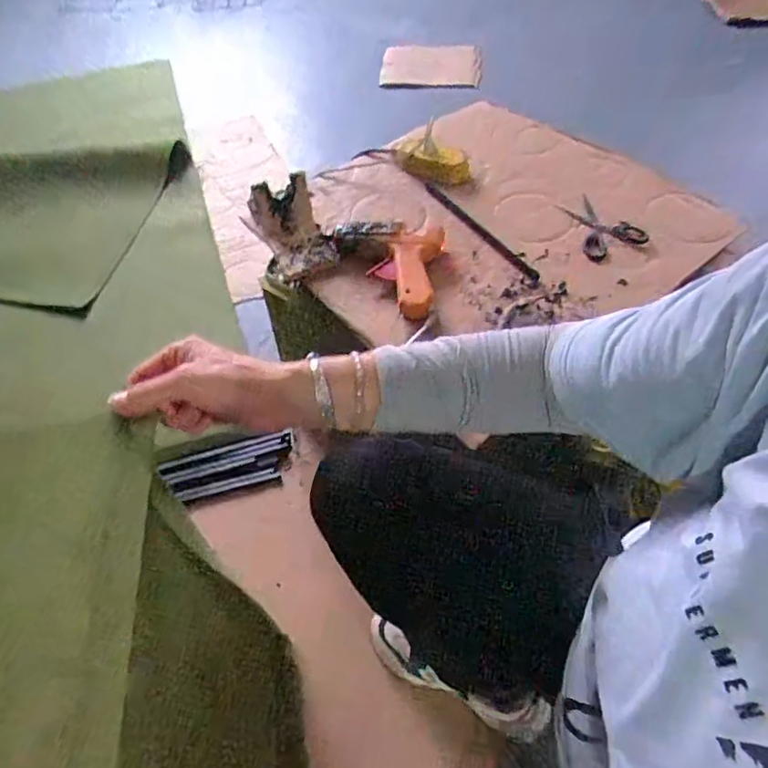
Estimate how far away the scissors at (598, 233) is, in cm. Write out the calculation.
Edge pixels: (558, 206), (649, 241)
Real span parallel to the image plane ≈ 14.0 cm
Span in pixels = √((649 − 558)² + (241 − 206)²) = 97 px
Focal length ≈ 550 px
Depth = focal length × real span ÷ span in pixels = 550 × 14.0 ÷ 97 = 79.4 cm
